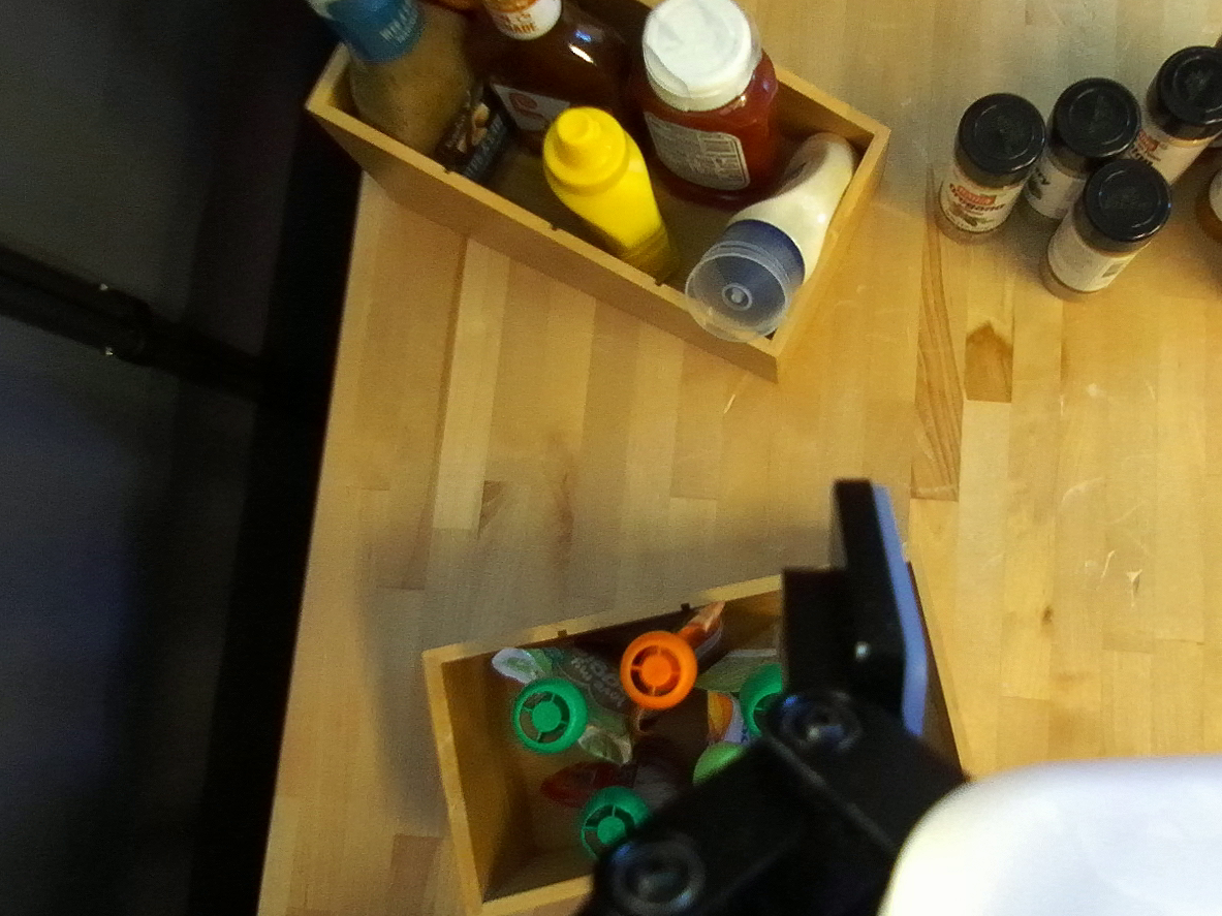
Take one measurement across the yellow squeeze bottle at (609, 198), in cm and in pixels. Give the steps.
Actual size ~ 4.0 cm
Edges: (585, 219), (646, 166)
Size in the image = sqrt((646 - 585)**2 + (219 - 166)**2) = 81 px
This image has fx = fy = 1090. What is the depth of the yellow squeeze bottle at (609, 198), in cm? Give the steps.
Depth = focal length * actual size / size in the image = 1090 * 4.0 / 81 = 53.8 cm
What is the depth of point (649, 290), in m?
0.580
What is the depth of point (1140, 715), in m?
0.606
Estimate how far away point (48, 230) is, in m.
0.655
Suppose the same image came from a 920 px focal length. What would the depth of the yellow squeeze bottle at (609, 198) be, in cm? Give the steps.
Depth = focal length * actual size / size in the image = 920 * 4.0 / 81 = 45.4 cm
